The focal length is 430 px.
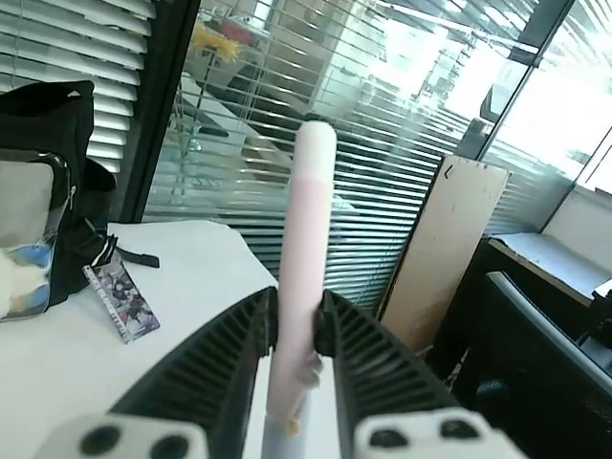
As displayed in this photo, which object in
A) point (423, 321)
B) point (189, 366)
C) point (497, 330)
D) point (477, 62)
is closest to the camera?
point (189, 366)

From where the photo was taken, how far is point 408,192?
1.144 metres

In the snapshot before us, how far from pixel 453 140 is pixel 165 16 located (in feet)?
2.662

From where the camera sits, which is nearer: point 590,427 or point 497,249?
point 590,427

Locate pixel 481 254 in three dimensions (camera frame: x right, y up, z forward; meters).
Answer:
(0.587, -0.089, 1.531)

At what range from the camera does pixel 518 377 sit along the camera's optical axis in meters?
0.533

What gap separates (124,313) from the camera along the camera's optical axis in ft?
1.550

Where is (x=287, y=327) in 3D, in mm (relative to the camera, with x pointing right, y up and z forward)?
(-8, -29, 128)

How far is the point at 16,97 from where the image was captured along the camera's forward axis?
0.403m

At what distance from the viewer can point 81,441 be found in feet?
0.225

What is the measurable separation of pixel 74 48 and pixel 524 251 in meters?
1.394

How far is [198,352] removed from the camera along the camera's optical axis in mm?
100

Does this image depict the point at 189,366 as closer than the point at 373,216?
Yes

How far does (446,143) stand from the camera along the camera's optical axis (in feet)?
3.680

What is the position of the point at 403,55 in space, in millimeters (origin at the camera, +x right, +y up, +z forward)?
(173, 344, 855)

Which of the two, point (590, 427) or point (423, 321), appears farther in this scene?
point (423, 321)

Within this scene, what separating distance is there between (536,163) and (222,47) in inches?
49.08

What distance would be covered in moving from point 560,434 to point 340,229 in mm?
639

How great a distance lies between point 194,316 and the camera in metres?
0.537

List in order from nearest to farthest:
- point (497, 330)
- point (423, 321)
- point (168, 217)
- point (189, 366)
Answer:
point (189, 366) < point (497, 330) < point (168, 217) < point (423, 321)

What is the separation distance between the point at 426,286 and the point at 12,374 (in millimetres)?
1144

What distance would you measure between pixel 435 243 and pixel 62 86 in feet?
3.381

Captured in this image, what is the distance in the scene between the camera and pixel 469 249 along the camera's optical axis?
1382 millimetres
